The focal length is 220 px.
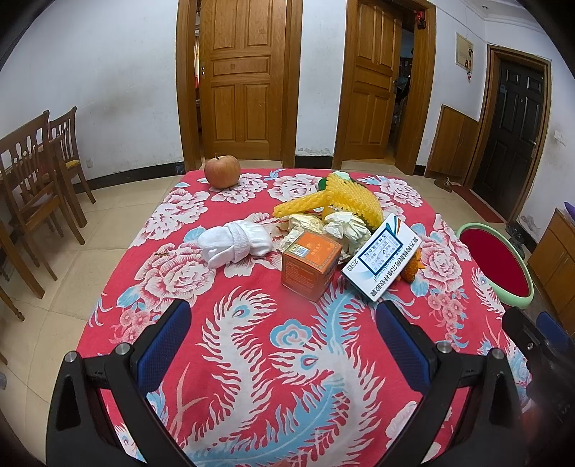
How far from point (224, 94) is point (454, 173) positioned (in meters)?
2.739

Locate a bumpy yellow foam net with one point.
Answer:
(345, 199)

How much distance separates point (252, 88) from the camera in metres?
1.631

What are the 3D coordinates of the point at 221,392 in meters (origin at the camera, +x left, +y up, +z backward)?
(0.052, -0.126, -0.143)

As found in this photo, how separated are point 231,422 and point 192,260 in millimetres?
193

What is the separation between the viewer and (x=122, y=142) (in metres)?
1.481

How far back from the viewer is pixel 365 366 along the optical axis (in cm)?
16.4

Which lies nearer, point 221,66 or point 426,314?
point 426,314

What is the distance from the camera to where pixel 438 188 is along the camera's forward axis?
6.202 feet

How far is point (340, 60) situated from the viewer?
52.06 inches

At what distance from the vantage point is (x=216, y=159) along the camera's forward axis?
38.7 cm

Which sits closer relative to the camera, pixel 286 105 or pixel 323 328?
pixel 323 328

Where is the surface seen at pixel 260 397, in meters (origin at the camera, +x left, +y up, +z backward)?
(0.019, -0.128, -0.143)

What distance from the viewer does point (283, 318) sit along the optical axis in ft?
0.672

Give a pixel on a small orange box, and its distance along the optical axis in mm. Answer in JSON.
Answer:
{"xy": [311, 264], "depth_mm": 196}

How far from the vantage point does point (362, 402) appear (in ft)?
0.450

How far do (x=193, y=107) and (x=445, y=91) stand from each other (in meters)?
2.492

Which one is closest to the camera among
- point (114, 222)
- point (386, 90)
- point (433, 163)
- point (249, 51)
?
point (114, 222)

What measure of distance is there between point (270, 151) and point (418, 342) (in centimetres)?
212.5

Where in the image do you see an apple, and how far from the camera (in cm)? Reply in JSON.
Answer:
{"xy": [222, 171], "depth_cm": 38.0}

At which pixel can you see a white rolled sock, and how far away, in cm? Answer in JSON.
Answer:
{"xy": [235, 243], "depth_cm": 24.3}

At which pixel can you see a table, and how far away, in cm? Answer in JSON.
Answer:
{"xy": [252, 377], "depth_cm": 15.6}
